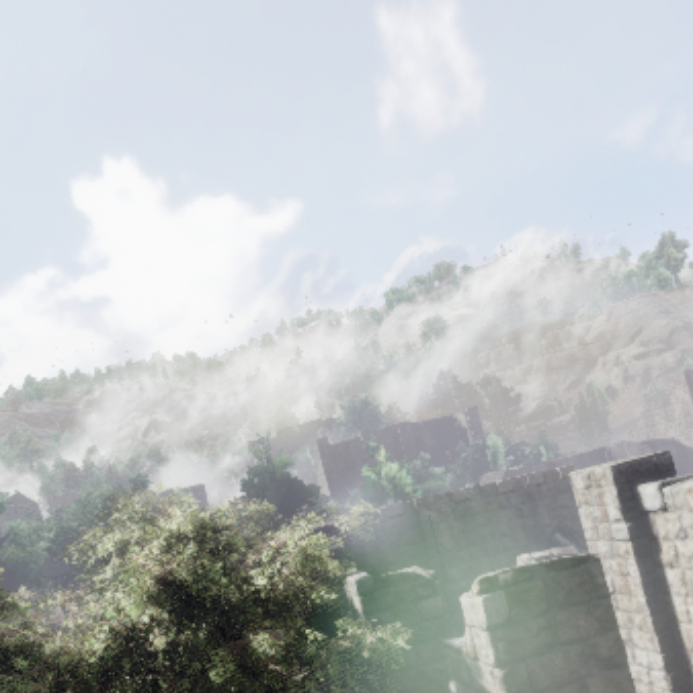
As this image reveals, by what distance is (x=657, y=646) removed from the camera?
35.4ft

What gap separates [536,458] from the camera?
6872 cm

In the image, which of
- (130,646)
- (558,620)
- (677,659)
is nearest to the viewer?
(558,620)

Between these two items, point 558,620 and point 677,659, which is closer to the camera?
point 558,620

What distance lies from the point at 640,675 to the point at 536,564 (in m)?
7.63

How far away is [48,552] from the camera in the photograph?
45468 millimetres

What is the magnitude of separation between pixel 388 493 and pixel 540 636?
22473 mm

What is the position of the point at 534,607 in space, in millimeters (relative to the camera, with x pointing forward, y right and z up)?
(5747, 1725, -2455)

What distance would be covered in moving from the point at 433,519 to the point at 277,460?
17.3 metres

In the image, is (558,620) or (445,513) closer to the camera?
(558,620)

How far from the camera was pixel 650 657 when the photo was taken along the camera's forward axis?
432 inches

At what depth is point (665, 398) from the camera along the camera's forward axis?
199 ft

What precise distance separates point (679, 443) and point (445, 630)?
53.6 m

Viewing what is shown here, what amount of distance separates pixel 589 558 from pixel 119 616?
4.76m

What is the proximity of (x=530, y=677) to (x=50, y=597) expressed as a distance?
1057 centimetres

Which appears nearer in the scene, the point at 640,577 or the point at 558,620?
the point at 558,620

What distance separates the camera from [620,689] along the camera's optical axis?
5702 mm

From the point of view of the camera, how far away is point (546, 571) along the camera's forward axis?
5884 millimetres

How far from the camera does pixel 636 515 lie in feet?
37.4

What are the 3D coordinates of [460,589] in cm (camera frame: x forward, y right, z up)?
(1990, 362, -791)

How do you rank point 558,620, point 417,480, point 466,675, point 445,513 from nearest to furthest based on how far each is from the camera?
point 558,620 → point 466,675 → point 445,513 → point 417,480

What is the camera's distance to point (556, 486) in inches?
884

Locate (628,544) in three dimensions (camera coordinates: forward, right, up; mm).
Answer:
(11266, 4959, -3605)
